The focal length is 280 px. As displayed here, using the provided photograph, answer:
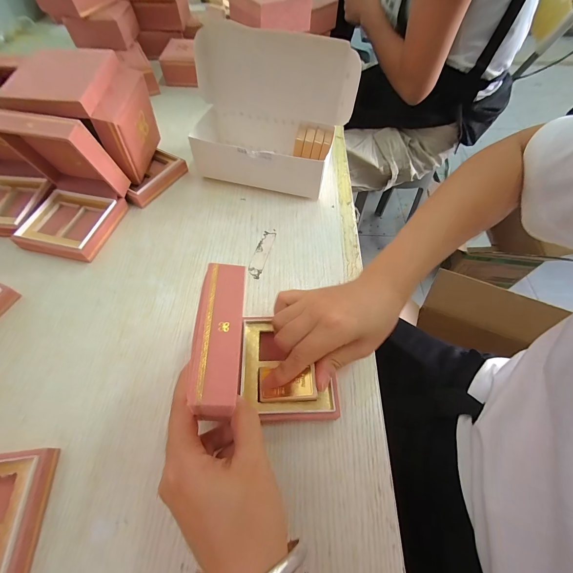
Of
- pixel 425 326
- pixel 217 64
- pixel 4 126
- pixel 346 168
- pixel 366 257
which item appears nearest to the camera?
pixel 4 126

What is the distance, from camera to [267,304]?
11.64 inches

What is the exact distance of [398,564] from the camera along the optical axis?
0.633 feet

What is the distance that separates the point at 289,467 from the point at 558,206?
0.308 m

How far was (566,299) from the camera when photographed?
3.565 ft

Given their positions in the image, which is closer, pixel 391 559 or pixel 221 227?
pixel 391 559

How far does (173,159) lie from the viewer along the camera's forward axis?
1.283ft

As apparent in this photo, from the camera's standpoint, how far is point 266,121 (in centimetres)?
38.3

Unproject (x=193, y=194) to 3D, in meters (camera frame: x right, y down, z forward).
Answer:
(-0.126, -0.123, 0.382)

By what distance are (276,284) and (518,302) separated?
81.3cm

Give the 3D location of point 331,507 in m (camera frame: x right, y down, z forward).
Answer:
(0.033, 0.162, 0.208)

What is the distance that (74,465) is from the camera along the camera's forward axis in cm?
22.1

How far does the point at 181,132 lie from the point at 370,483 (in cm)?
54.6

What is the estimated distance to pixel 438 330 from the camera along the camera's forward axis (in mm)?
884

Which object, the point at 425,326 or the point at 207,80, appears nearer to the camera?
the point at 207,80

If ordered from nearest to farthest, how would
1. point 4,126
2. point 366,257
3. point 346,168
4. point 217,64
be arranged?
point 4,126, point 217,64, point 346,168, point 366,257

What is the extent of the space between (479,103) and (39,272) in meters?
0.900

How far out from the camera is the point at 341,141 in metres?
0.441

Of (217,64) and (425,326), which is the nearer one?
(217,64)

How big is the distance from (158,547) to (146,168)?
0.391 m

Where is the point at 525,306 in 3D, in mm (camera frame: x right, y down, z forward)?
(660, 56, 782)

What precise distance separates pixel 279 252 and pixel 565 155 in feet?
0.854

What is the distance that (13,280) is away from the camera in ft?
0.982
